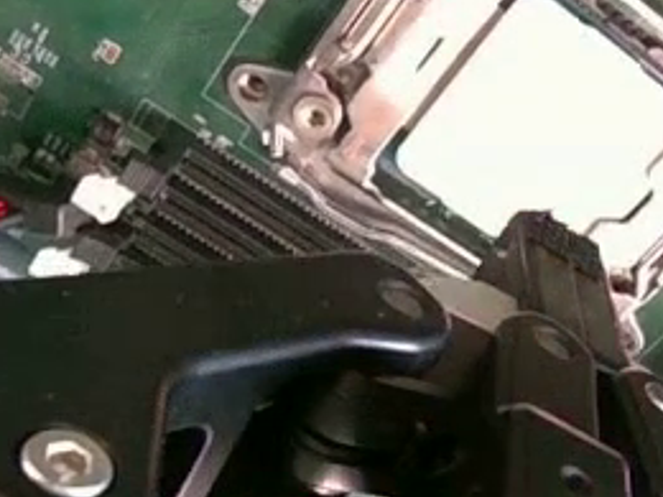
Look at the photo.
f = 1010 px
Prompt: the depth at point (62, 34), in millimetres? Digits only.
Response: 201

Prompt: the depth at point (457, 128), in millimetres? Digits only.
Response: 188

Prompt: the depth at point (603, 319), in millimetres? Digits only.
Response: 139

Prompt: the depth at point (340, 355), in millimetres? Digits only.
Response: 106

